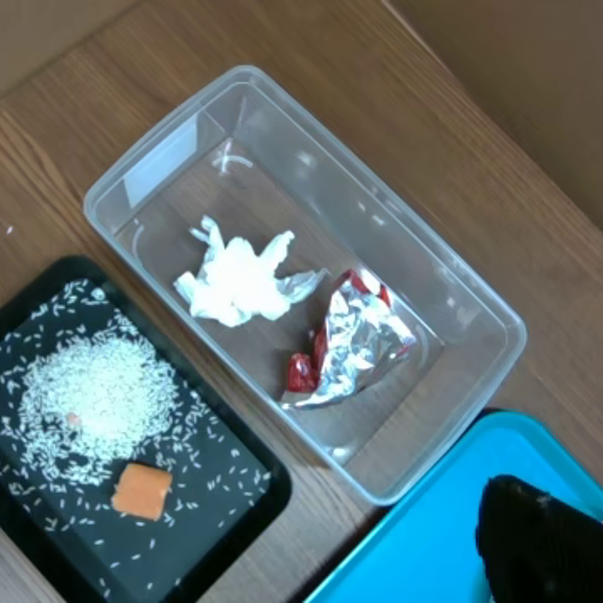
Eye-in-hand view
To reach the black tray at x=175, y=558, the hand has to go left.
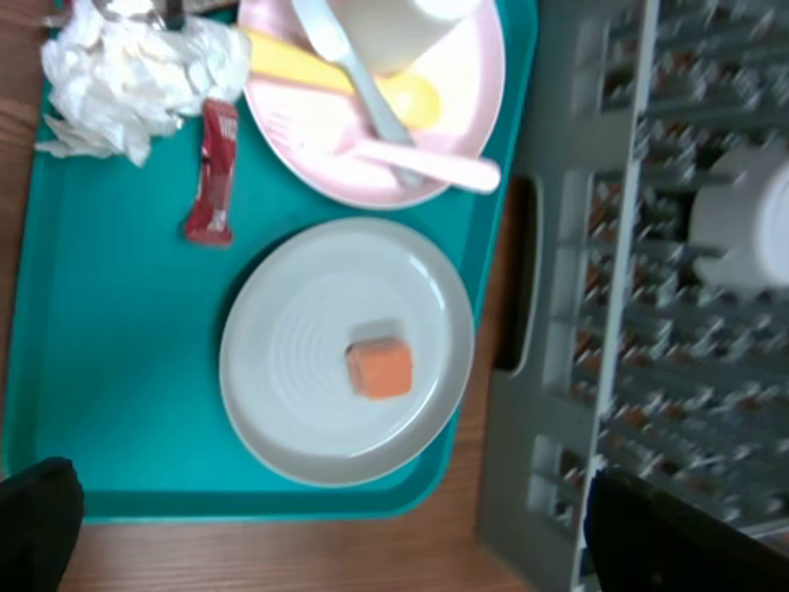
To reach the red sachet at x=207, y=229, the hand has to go left.
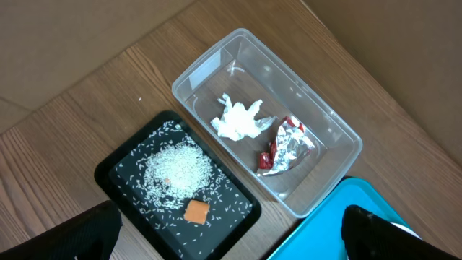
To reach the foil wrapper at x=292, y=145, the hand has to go right.
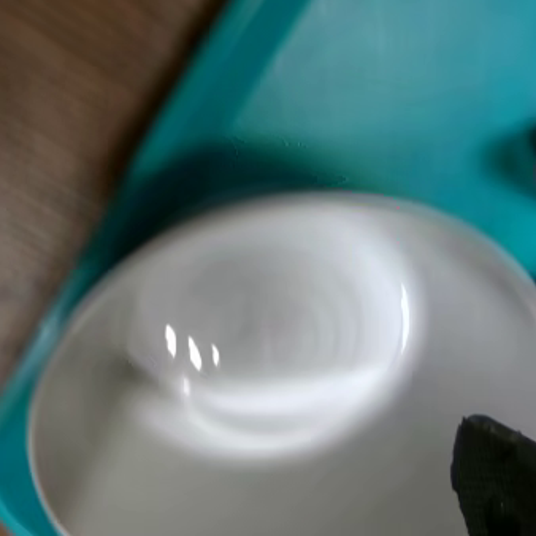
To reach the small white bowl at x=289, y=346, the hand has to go right.
